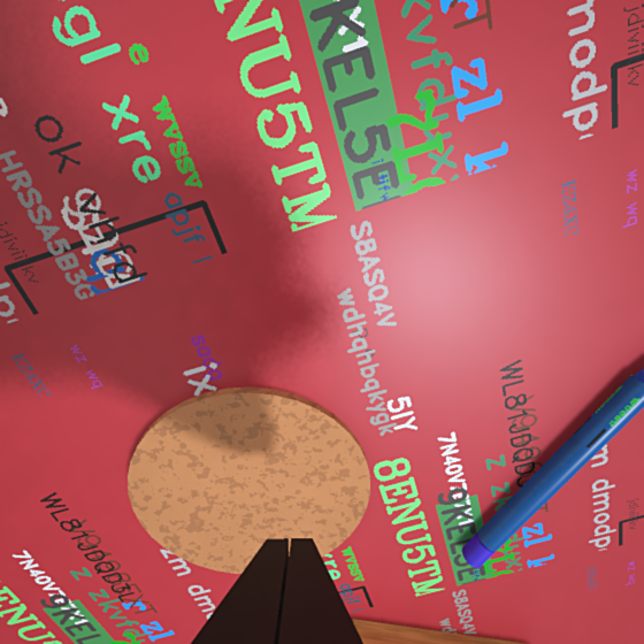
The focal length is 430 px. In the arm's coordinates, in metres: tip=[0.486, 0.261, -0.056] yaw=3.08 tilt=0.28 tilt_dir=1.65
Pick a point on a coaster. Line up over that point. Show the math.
Coaster: pixel (247, 476)
Spot straight below the gripper: (291, 465)
Gap right in the image: about -0.018 m
Gap up in the image: about -0.005 m
Image right, in the arm's axes = (cos(yaw), sin(yaw)) = (cos(3.08), sin(3.08)) = (-0.998, 0.062)
Image up, in the arm's axes = (-sin(yaw), cos(yaw)) = (-0.062, -0.998)
Move = gap right * image right + gap up * image up = -0.018 * (-0.998, 0.062) + (-0.005) * (-0.062, -0.998) = (0.018, 0.004) m
Target = tip + move = (0.486, 0.261) + (0.018, 0.004) = (0.504, 0.265) m
Distance to move = sqrt(0.018^2 + 0.004^2) = 0.018 m
Lined up to begin with (within 0.02 m)? 0.018 < 0.02, so yes
